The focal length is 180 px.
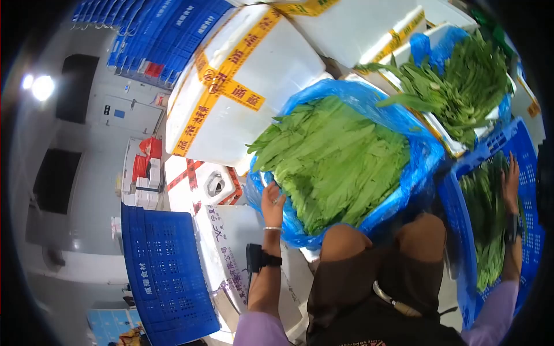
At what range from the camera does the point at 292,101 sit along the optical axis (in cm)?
58.2

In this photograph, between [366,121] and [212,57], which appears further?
[366,121]

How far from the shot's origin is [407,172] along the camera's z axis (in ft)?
1.349

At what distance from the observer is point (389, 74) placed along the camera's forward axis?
1.511 ft

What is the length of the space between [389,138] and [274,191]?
411 millimetres

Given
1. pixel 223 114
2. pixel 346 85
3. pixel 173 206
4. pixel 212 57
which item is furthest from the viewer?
pixel 173 206

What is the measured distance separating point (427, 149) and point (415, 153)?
44mm

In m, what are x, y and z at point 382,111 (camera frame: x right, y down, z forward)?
(0.308, -0.216, 0.437)

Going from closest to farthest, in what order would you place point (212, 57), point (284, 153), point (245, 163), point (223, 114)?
1. point (212, 57)
2. point (223, 114)
3. point (284, 153)
4. point (245, 163)

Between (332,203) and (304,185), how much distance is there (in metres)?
0.129

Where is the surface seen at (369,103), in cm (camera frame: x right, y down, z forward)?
(26.4, -23.7, 43.6)

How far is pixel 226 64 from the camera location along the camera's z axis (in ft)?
1.319

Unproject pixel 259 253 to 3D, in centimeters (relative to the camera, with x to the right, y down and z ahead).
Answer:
(-4.8, 16.4, 39.4)

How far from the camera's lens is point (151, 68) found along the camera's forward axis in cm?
104.0

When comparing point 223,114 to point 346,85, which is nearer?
point 346,85

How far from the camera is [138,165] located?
3.254 meters

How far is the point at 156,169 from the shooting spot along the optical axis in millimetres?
2692

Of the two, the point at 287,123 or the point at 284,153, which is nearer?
the point at 287,123

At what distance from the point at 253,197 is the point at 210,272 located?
375mm

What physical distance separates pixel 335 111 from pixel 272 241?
17.49 inches

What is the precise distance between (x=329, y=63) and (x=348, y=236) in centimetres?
77.1

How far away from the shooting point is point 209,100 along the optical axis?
0.474 metres

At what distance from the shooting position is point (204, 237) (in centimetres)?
60.3
